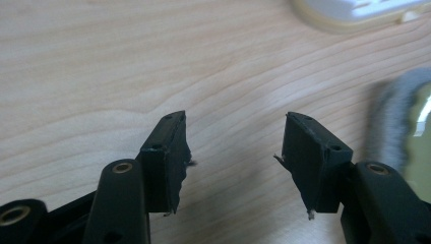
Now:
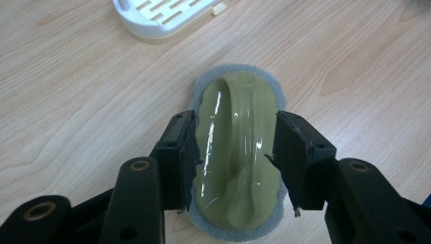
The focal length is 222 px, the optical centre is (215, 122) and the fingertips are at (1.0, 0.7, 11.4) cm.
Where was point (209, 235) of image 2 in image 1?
out of view
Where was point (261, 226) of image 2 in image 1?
out of view
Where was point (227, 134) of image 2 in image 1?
out of view
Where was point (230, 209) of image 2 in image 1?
out of view
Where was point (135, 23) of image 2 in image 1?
out of view
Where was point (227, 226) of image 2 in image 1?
out of view
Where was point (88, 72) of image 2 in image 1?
[241, 37]
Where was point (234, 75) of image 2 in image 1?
out of view
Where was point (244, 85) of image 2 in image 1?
out of view
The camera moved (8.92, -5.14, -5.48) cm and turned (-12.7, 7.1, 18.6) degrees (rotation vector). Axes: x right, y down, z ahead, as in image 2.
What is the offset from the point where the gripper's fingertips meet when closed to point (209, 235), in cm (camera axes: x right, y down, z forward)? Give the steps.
In image 1: out of view, so can't triangulate
Depth ≈ 15.4 cm
Right of the camera = (x − centre x) × depth ÷ focal length = (209 − 215) × 15.4 ÷ 222 = -0.4 cm
Down from the camera = (y − centre y) × depth ÷ focal length = (235 − 122) × 15.4 ÷ 222 = 7.8 cm
From the fingertips = (right, down, depth) − fingertips = (-0.4, 7.8, 15.4) − (1.0, 0.7, 11.4) = (-1.4, 7.1, 4.0) cm
Between the fingers? no
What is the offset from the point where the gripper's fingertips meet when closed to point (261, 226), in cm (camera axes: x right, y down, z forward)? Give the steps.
In image 1: out of view, so can't triangulate
Depth ≈ 15.5 cm
Right of the camera = (x − centre x) × depth ÷ focal length = (261 − 215) × 15.5 ÷ 222 = 3.2 cm
Down from the camera = (y − centre y) × depth ÷ focal length = (226 − 122) × 15.5 ÷ 222 = 7.3 cm
From the fingertips = (right, down, depth) − fingertips = (3.2, 7.3, 15.5) − (1.0, 0.7, 11.4) = (2.2, 6.6, 4.1) cm
Between the fingers? no
